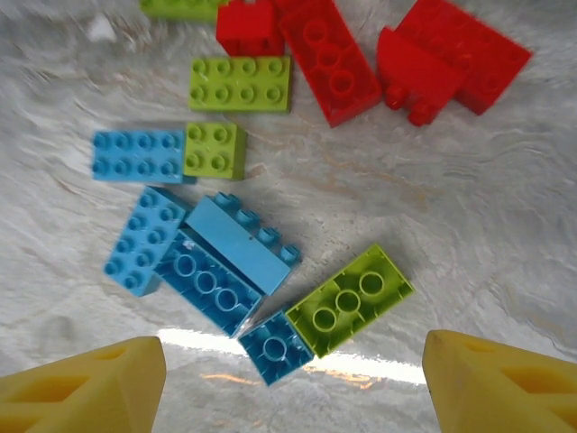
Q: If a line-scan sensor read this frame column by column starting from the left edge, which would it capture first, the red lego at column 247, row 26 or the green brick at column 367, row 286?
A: the red lego
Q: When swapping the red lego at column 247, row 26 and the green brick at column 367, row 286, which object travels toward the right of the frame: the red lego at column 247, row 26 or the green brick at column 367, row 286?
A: the red lego
